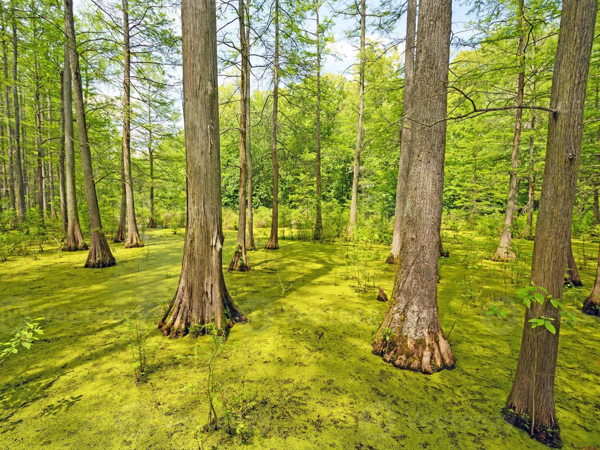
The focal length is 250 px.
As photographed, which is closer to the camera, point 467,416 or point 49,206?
point 467,416

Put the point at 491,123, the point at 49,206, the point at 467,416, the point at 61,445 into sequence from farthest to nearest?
the point at 49,206
the point at 491,123
the point at 467,416
the point at 61,445

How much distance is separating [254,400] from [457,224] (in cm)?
1147

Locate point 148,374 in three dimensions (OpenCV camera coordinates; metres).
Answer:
(-1.58, 1.55, 2.54)

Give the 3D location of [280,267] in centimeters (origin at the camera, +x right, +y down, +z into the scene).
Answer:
(-57, 119, 698)

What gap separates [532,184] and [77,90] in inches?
530

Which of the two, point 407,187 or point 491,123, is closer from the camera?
point 407,187

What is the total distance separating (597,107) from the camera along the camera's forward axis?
8.95m

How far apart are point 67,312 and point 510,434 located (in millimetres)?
5641

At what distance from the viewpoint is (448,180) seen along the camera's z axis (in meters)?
19.1

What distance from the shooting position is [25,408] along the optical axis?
201cm

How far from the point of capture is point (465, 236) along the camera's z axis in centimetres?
1186

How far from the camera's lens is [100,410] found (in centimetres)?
204

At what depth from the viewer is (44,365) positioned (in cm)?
259

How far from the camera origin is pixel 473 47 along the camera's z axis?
5.72m

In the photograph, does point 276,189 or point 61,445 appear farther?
point 276,189

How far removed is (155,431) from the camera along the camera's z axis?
187cm

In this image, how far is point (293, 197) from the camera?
11646 mm

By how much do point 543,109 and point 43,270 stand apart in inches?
363

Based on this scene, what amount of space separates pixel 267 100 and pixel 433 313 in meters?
7.71

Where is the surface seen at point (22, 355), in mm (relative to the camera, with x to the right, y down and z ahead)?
(-3259, 1523, 2764)

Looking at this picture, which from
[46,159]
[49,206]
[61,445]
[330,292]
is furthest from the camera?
[49,206]

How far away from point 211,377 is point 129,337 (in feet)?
3.57
